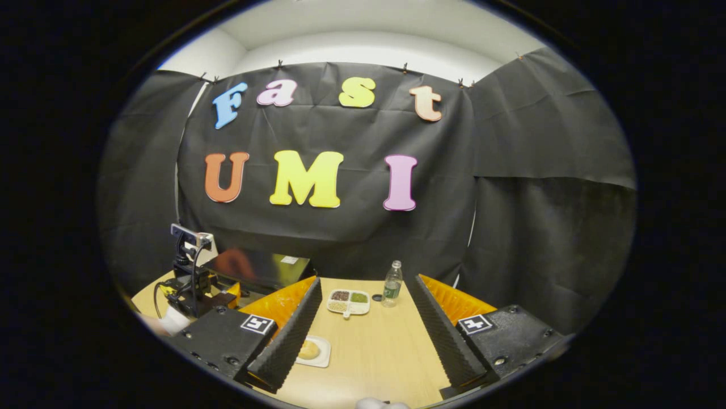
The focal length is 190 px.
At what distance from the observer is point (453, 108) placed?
83.8cm

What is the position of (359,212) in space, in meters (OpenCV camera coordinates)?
(-0.021, 0.023, 0.889)

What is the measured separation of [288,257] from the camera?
625 millimetres

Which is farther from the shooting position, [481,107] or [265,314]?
[481,107]

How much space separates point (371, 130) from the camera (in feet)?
2.85

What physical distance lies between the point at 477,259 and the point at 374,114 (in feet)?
3.48

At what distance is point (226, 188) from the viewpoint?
763mm

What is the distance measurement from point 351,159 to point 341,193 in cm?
19.8

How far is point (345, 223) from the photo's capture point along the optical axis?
885 mm

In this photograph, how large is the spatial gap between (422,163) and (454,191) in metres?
0.26

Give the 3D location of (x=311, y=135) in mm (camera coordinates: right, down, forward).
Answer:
(-272, -429, 842)

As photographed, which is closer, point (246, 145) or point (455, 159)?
point (246, 145)

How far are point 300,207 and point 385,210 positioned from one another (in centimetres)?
42.5

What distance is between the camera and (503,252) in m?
0.65

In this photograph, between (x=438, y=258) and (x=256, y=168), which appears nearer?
(x=256, y=168)

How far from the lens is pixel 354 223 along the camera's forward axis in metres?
0.89

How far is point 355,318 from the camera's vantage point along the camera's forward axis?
54.2 centimetres

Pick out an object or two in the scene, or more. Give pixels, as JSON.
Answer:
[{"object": "pale wood table", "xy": [374, 347]}, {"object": "clear green-labelled bottle", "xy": [392, 284]}, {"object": "white plate", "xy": [323, 359]}]
